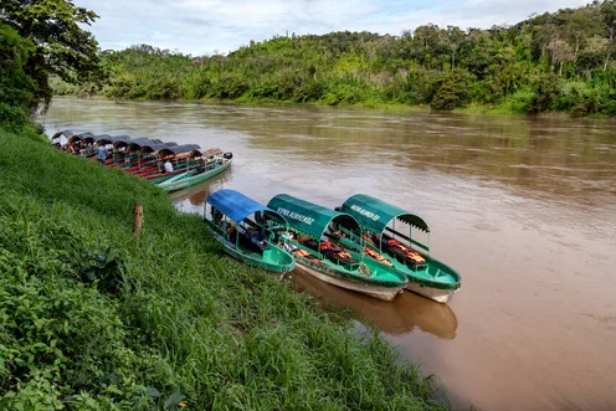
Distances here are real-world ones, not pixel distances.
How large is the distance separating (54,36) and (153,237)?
10.3 meters

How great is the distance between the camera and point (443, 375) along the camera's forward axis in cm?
738

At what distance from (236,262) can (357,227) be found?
342 cm

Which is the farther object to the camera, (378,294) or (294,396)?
(378,294)

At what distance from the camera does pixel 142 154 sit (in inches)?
816

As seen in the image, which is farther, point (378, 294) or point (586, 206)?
point (586, 206)

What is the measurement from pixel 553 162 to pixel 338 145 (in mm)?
12751

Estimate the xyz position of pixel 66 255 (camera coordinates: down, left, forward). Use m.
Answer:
(0.60, 2.92, 5.35)

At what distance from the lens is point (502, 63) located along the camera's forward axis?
2428 inches

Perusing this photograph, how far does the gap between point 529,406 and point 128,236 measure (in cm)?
678

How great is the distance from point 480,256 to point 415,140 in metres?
21.7

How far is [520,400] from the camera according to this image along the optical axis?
680 centimetres

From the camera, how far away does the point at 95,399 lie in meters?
3.38

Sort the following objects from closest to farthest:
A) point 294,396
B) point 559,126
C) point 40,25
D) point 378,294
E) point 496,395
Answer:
point 294,396 < point 496,395 < point 378,294 < point 40,25 < point 559,126

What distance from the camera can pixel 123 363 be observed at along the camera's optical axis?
12.8 ft

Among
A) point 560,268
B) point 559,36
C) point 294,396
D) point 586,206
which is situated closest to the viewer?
point 294,396

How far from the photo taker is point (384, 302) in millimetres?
9623

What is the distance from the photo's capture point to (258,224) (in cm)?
1119

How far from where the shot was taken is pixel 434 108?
61340mm

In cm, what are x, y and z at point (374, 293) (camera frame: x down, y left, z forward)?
(187, -141, 956)

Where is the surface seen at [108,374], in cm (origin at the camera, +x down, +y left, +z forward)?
(139, 164, 369)

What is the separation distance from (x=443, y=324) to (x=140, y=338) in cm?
628
